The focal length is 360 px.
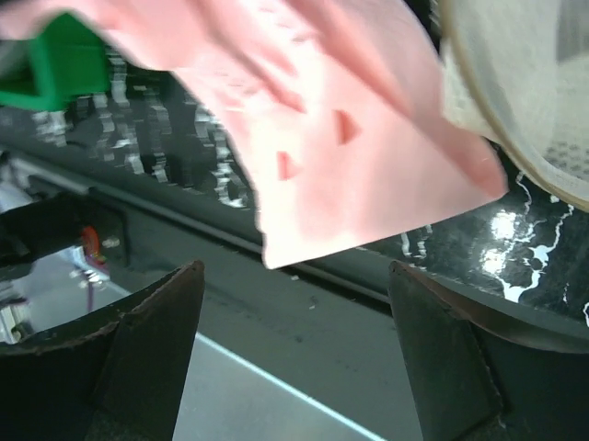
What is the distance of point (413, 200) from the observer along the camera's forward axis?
0.18 m

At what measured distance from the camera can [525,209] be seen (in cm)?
19.0

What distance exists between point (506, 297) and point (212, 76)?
22.0cm

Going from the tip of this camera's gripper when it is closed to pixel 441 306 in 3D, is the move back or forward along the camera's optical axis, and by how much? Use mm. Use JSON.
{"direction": "back", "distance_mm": 54}

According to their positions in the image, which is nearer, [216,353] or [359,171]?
[359,171]

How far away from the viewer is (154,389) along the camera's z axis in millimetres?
99

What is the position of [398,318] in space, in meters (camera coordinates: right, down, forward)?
(0.038, 0.035, 0.136)

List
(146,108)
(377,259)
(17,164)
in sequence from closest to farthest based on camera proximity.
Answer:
(377,259), (146,108), (17,164)

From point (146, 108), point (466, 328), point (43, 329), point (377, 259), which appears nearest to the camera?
point (466, 328)

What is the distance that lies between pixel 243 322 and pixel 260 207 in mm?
139

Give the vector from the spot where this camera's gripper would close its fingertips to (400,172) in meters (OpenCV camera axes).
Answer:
(0.052, -0.045, 0.027)

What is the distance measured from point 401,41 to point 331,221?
0.321ft

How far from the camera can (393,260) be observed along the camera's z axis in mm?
242

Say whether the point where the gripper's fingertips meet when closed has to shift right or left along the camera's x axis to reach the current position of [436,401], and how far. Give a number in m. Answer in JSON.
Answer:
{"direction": "right", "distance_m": 0.040}

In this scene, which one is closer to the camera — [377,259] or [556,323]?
[556,323]

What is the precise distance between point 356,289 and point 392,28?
0.564ft

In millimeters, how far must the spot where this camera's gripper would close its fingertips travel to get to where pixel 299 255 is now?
83

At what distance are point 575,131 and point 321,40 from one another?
0.13 m

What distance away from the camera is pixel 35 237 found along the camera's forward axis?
383 millimetres

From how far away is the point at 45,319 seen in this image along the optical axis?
64.1 cm

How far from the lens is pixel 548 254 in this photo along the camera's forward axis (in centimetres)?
19.1

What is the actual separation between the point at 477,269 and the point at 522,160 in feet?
0.34

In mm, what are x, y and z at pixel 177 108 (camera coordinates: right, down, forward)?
(-101, -96, 299)

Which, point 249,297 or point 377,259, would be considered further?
point 249,297

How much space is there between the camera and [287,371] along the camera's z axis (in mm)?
330

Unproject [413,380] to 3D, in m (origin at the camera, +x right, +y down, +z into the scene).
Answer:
(0.038, 0.052, 0.119)

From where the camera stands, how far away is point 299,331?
306 millimetres
